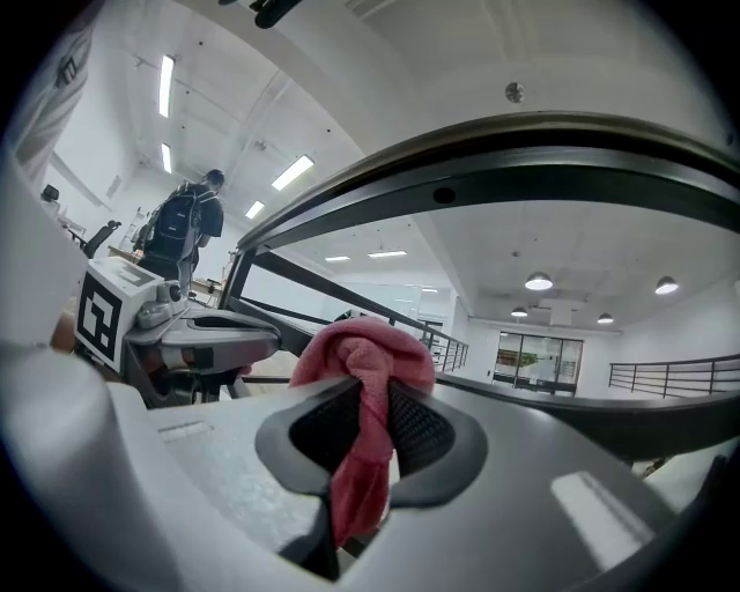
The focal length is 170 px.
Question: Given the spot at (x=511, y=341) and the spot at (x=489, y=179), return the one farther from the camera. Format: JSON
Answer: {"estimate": "spot at (x=511, y=341)"}

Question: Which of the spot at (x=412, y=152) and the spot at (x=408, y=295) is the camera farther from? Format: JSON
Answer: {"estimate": "spot at (x=408, y=295)"}

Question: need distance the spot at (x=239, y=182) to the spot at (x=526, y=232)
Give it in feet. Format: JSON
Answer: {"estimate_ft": 20.5}

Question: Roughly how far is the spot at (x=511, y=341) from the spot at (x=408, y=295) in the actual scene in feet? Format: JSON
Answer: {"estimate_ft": 14.1}

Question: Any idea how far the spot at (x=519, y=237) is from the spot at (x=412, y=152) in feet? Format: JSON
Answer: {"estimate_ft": 11.4}

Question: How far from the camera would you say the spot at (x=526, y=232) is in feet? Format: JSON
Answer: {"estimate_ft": 7.6}

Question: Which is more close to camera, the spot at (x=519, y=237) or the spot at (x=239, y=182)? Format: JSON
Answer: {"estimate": "spot at (x=519, y=237)"}

